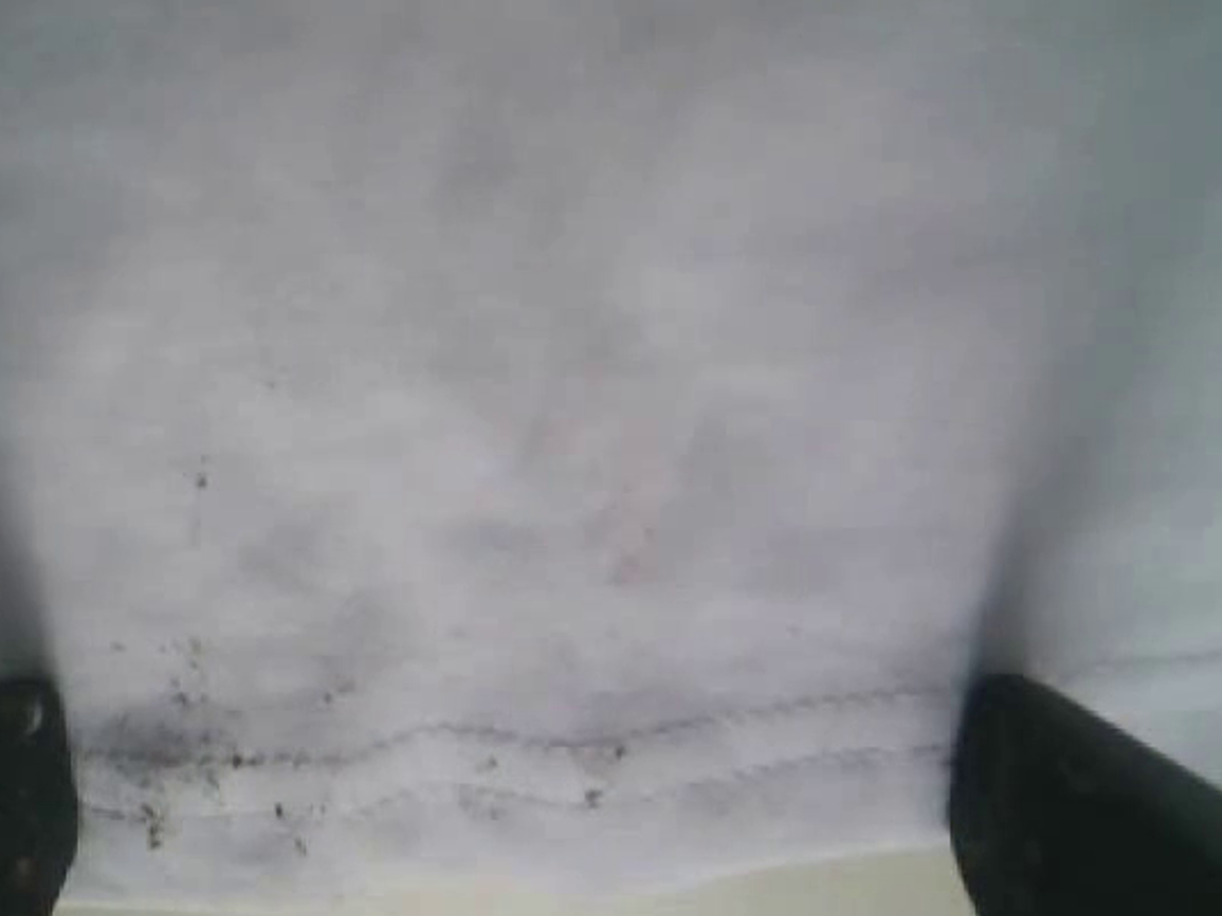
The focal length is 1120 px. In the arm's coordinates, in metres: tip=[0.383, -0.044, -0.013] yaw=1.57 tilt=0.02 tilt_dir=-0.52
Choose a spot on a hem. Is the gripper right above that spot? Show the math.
Hem: at (512, 768)
Going straight down, the gripper lands at: (523, 767)
Offset right in the image ~ -0.001 m
Offset up in the image ~ -0.001 m
Image right, in the arm's axes = (cos(yaw), sin(yaw)) = (cos(1.57), sin(1.57)) = (0.001, 1.000)
Image up, in the arm's axes = (-sin(yaw), cos(yaw)) = (-1.000, 0.001)
Move = offset right * image right + offset up * image up = -0.001 * (0.001, 1.000) + (-0.001) * (-1.000, 0.001) = (0.001, -0.001) m
Target = tip + move = (0.383, -0.044) + (0.001, -0.001) = (0.384, -0.045) m
Length of the move = sqrt(0.001**2 + (-0.001)**2) = 0.001 m
Lined up (within 0.02 m)? 0.001 < 0.02, so yes
